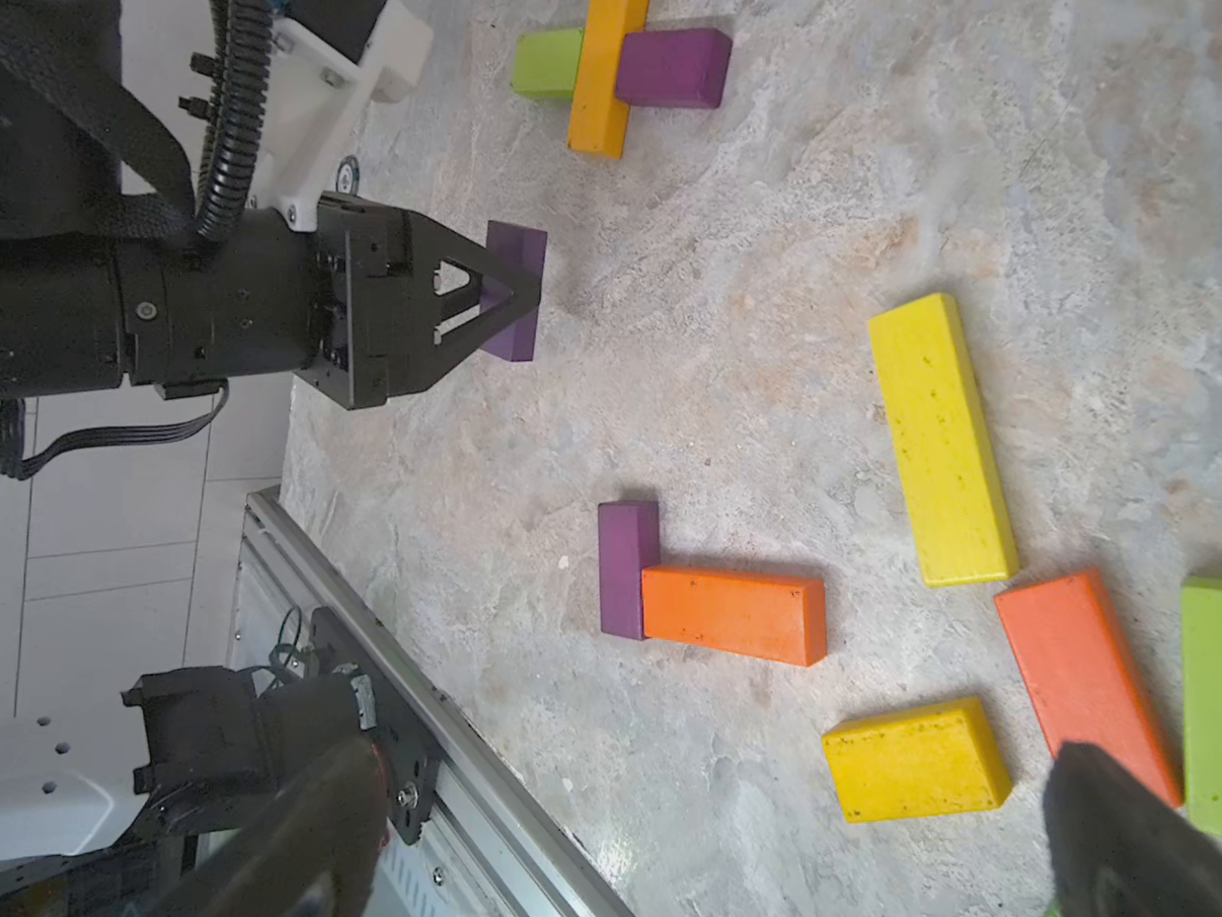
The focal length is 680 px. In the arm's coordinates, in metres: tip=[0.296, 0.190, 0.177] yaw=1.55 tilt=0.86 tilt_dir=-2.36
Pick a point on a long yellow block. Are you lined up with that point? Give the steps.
Long yellow block: pixel (956, 504)
Going straight down, the gripper lands at: (1033, 597)
Error right in the image ≈ -0.024 m
Error up in the image ≈ 0.026 m
Image right, in the arm's axes = (cos(yaw), sin(yaw)) = (cos(1.55), sin(1.55)) = (0.021, 1.000)
Image up, in the arm's axes = (-sin(yaw), cos(yaw)) = (-1.000, 0.021)
Move = error right · image right + error up · image up = -0.024 · (0.021, 1.000) + 0.026 · (-1.000, 0.021) = (-0.027, -0.023) m
New position = tip + move = (0.296, 0.190) + (-0.027, -0.023) = (0.269, 0.167) m
Length of the move = √((-0.027)² + (-0.023)²) = 0.035 m
Lined up (within 0.02 m)? 0.035 ≥ 0.02, so no
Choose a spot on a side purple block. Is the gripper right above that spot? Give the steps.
Side purple block: pixel (631, 520)
Going straight down, the gripper lands at: (1033, 597)
Error right in the image ≈ -0.181 m
Error up in the image ≈ 0.009 m
Image right, in the arm's axes = (cos(yaw), sin(yaw)) = (cos(1.55), sin(1.55)) = (0.021, 1.000)
Image up, in the arm's axes = (-sin(yaw), cos(yaw)) = (-1.000, 0.021)
Move = error right · image right + error up · image up = -0.181 · (0.021, 1.000) + 0.009 · (-1.000, 0.021) = (-0.013, -0.181) m
New position = tip + move = (0.296, 0.190) + (-0.013, -0.181) = (0.283, 0.009) m
Length of the move = √((-0.013)² + (-0.181)²) = 0.181 m
Lined up (within 0.02 m)? 0.181 ≥ 0.02, so no
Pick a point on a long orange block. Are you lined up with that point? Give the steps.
Long orange block: pixel (746, 613)
Going straight down, the gripper lands at: (1033, 597)
Error right in the image ≈ -0.113 m
Error up in the image ≈ -0.021 m
Image right, in the arm's axes = (cos(yaw), sin(yaw)) = (cos(1.55), sin(1.55)) = (0.021, 1.000)
Image up, in the arm's axes = (-sin(yaw), cos(yaw)) = (-1.000, 0.021)
Move = error right · image right + error up · image up = -0.113 · (0.021, 1.000) + (-0.021) · (-1.000, 0.021) = (0.019, -0.113) m
New position = tip + move = (0.296, 0.190) + (0.019, -0.113) = (0.315, 0.077) m
Length of the move = √(0.019² + (-0.113)²) = 0.115 m
Lined up (within 0.02 m)? 0.115 ≥ 0.02, so no
